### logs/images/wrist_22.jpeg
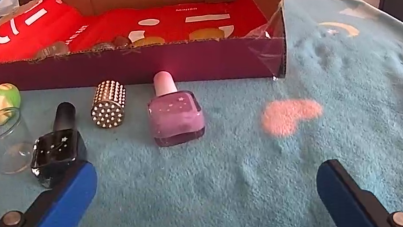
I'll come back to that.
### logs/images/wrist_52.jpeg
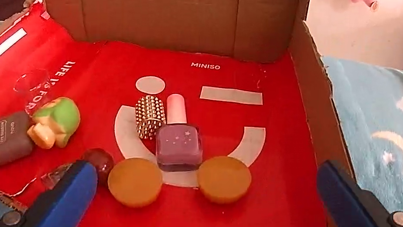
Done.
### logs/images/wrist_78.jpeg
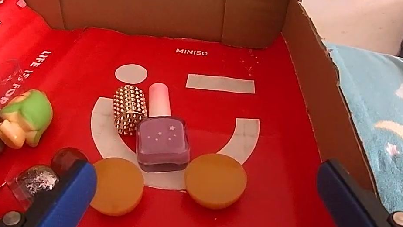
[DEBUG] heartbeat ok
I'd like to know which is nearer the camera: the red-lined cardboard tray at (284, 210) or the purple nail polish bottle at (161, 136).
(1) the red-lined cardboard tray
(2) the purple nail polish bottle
1
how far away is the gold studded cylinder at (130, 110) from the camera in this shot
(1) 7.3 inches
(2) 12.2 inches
1
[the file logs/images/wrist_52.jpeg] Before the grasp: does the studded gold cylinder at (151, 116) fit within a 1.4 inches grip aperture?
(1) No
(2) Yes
2
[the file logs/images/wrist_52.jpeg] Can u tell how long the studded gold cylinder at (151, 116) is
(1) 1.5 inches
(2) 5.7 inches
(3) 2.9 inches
1
